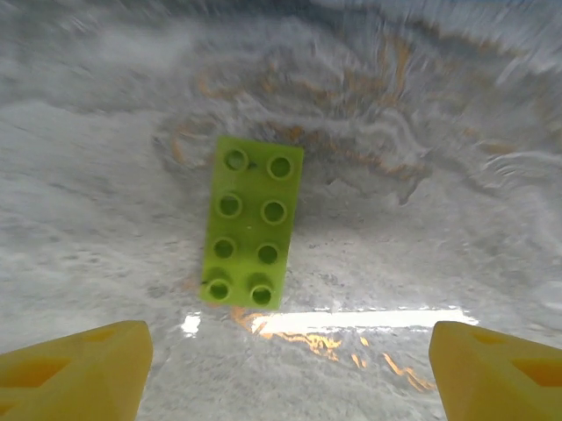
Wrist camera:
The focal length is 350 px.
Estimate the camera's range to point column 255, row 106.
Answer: That's 12.9 cm.
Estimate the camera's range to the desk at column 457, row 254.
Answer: That's 14.3 cm.
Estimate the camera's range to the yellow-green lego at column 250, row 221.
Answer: That's 12.5 cm.
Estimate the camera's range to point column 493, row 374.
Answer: That's 6.6 cm.
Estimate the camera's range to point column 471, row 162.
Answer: That's 13.6 cm.
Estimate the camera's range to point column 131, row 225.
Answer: That's 13.6 cm.
